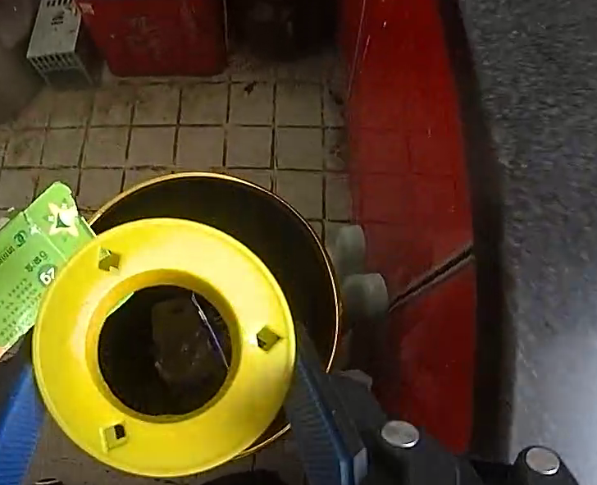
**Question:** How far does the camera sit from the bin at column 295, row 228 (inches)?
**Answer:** Approx. 16.6 inches

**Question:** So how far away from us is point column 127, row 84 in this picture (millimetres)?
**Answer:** Approx. 1008 millimetres

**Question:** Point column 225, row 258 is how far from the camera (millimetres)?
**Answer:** Approx. 115 millimetres

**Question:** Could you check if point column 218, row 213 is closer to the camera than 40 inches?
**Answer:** Yes

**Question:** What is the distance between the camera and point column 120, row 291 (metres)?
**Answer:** Approx. 0.108 metres

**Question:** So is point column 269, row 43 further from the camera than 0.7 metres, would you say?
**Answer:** Yes

